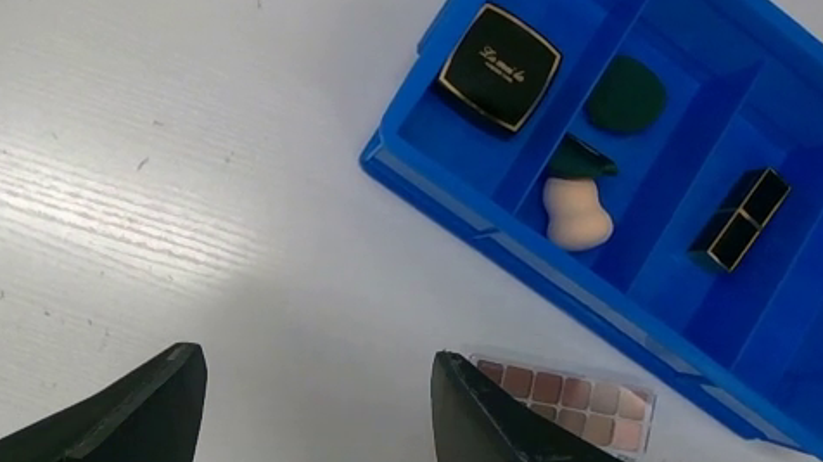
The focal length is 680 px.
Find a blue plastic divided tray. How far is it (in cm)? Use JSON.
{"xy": [780, 345], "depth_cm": 46.8}
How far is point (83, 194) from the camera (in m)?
0.398
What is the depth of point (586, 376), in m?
0.448
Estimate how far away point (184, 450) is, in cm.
13.7
